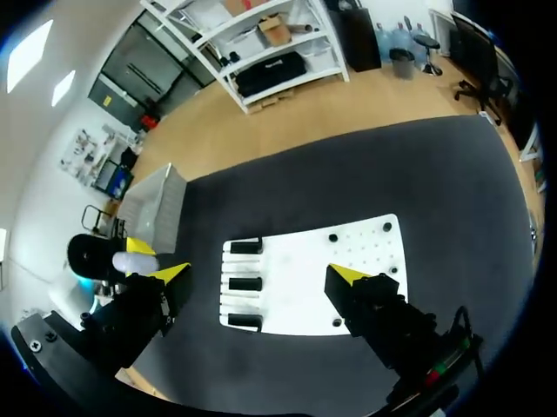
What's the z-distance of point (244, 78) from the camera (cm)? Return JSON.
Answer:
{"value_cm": 159.3}
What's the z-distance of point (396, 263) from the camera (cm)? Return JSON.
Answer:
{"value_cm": 19.1}
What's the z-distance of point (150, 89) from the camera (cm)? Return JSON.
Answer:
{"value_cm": 284.5}
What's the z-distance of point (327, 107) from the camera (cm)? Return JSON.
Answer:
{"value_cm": 138.2}
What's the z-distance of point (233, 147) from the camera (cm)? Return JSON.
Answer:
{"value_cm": 172.0}
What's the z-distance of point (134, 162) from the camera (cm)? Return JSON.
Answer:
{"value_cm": 342.7}
